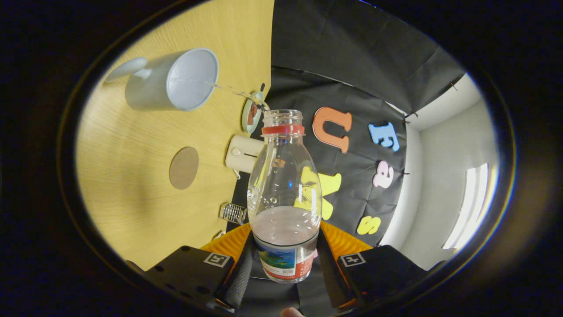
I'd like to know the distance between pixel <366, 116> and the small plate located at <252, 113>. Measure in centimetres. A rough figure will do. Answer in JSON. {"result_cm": 98}
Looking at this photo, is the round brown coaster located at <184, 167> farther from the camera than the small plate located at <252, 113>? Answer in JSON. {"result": false}
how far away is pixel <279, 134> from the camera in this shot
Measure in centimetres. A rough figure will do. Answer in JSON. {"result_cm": 10}
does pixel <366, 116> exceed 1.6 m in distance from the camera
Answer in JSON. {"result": false}
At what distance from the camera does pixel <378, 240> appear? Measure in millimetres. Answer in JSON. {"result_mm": 1036}
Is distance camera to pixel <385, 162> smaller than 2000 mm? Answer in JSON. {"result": true}
